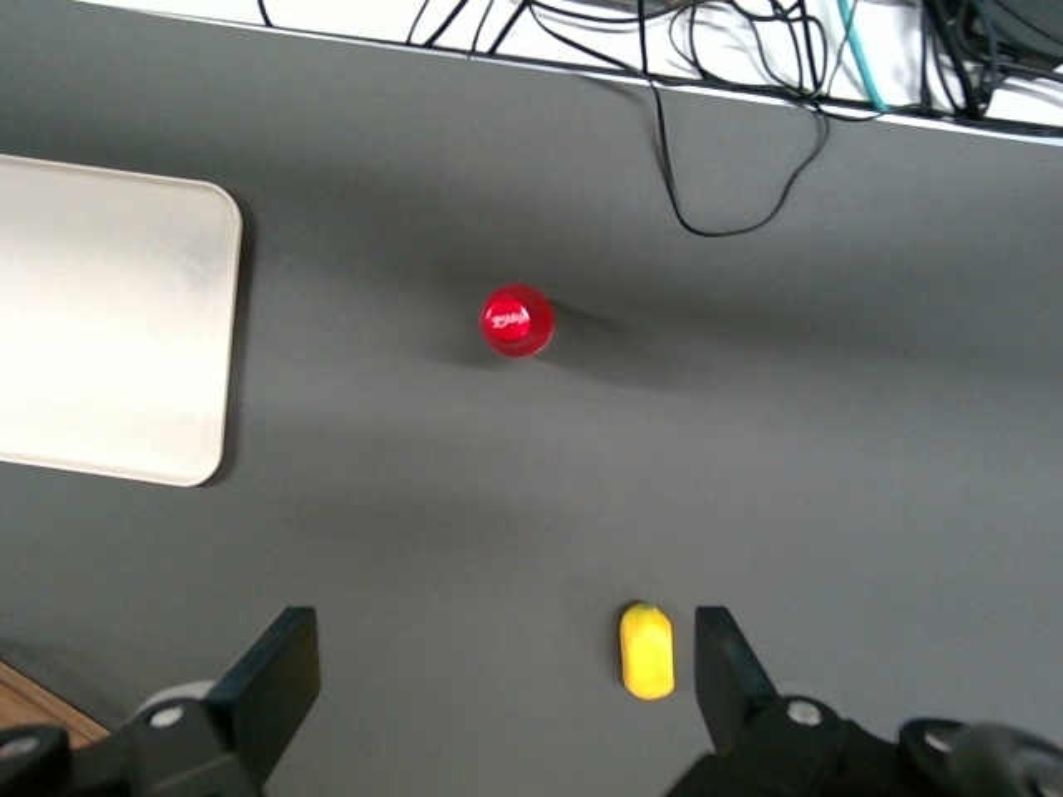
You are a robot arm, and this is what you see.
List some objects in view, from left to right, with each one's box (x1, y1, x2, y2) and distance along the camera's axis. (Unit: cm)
white tray: [0, 156, 241, 487], 56.1 cm
yellow plastic block: [620, 603, 674, 701], 53.8 cm

